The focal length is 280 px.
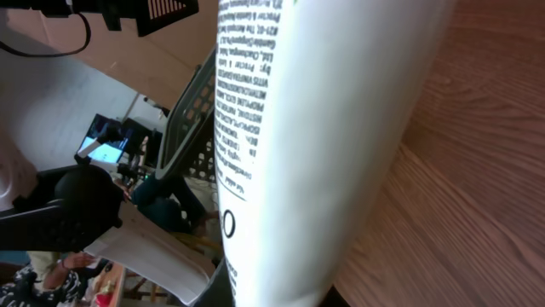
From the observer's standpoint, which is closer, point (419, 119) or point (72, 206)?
point (72, 206)

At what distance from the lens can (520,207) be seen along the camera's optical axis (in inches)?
12.09

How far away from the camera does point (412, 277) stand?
1.190 feet

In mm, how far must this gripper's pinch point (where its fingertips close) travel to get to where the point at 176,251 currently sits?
362

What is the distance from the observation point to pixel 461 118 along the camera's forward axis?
15.83 inches

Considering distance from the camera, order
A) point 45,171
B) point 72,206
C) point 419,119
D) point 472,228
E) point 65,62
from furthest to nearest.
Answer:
1. point 65,62
2. point 419,119
3. point 472,228
4. point 45,171
5. point 72,206

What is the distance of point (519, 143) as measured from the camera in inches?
13.12

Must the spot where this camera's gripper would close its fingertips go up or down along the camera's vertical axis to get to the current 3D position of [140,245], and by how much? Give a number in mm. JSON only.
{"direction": "down", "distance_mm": 88}

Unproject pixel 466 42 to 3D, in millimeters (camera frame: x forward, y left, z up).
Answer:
(451, -324, 181)

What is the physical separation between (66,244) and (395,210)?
433 mm

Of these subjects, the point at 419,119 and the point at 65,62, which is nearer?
the point at 419,119

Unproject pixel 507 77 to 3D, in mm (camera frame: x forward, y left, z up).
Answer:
(378, -328, 103)

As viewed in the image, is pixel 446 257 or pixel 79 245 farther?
pixel 446 257

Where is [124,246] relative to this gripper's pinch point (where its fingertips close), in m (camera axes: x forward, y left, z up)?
(0.257, 0.186, -0.086)

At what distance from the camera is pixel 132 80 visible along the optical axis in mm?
1114

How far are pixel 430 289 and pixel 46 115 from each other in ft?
13.247

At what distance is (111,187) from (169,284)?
17.7cm

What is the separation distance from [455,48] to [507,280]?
361 millimetres

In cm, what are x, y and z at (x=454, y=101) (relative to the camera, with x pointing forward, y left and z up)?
(42.2, -28.4, 7.7)

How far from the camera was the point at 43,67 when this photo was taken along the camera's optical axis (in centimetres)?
304.7

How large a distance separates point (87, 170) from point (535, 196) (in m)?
0.516

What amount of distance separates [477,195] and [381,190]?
0.136 meters

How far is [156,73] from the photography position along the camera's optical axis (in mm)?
1091

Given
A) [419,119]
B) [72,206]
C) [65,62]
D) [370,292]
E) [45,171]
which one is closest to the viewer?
[72,206]

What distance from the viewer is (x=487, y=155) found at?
355 millimetres

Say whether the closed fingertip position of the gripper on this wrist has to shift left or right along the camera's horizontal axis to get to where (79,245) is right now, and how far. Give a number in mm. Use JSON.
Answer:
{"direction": "left", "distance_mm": 212}

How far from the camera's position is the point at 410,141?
0.454 meters
